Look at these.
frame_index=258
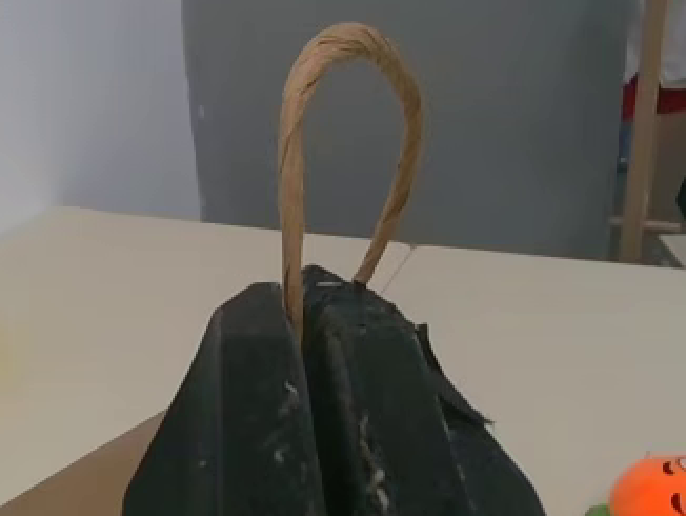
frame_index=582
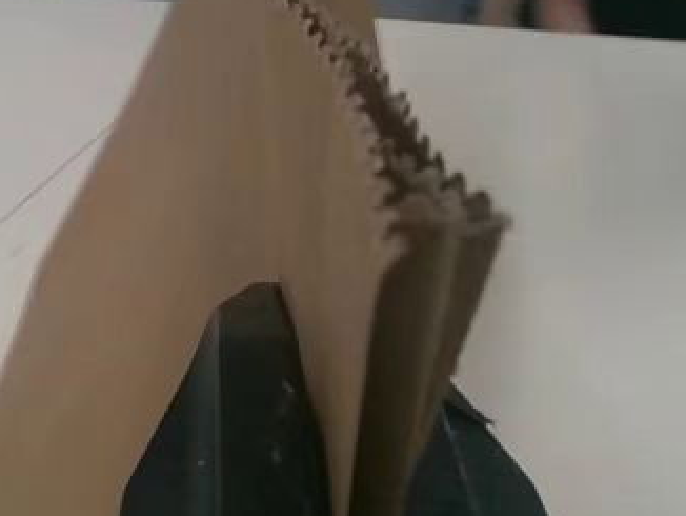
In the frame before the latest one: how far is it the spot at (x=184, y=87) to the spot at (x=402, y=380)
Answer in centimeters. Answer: 101.1
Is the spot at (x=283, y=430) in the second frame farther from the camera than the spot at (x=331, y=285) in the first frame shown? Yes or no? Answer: no
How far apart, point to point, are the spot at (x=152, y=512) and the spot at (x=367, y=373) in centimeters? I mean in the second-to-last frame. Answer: 2.1
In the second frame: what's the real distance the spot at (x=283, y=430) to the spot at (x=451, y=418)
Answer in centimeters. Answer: 1.5
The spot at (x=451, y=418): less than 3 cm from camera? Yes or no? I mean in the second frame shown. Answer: no
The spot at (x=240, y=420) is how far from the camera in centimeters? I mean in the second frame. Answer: 6.6
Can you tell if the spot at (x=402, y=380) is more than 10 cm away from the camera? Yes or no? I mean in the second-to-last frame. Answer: no
